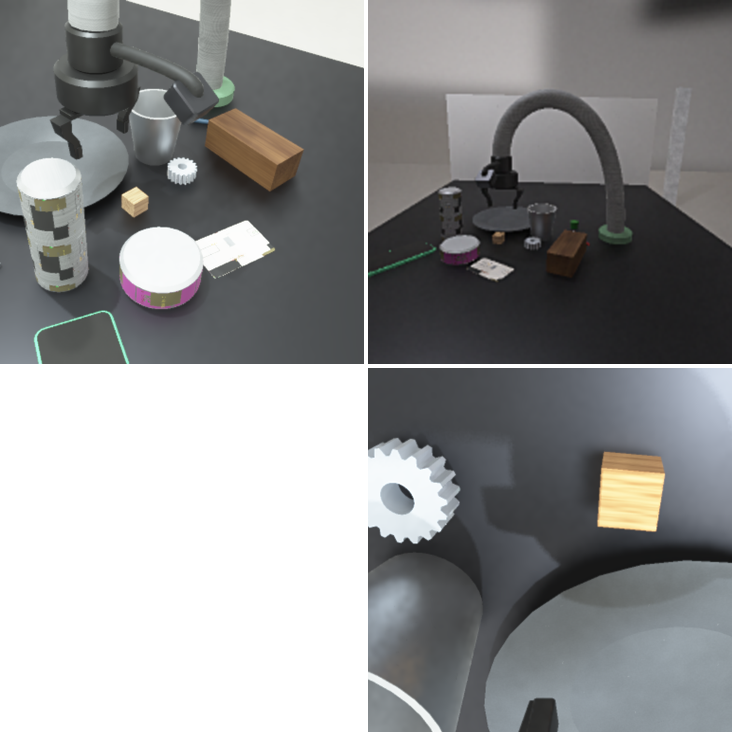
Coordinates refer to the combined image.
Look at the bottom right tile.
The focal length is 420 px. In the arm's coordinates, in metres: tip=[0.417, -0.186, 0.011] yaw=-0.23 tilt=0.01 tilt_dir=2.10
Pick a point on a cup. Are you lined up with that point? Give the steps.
Cup: pixel (407, 654)
Spot straight below the gripper: (647, 597)
Gap right in the picture ≈ -0.081 m
Gap up in the picture ≈ 0.015 m, ignoring height (the point only appears below the landing spot because of the viewpoint)
Picture right, in the arm's axes = (cos(yaw), sin(yaw)) = (cos(-0.23), sin(-0.23)) = (0.974, -0.228)
Picture up, in the arm's axes = (-sin(yaw), cos(yaw)) = (0.228, 0.974)
Move = gap right * picture right + gap up * picture up = -0.081 * (0.974, -0.228) + 0.015 * (0.228, 0.974) = (-0.075, 0.033) m
New position = tip + move = (0.417, -0.186) + (-0.075, 0.033) = (0.342, -0.153) m
Distance to move = sqrt((-0.075)^2 + 0.033^2) = 0.082 m
Lined up (within 0.02 m)? 0.082 >= 0.02, so no
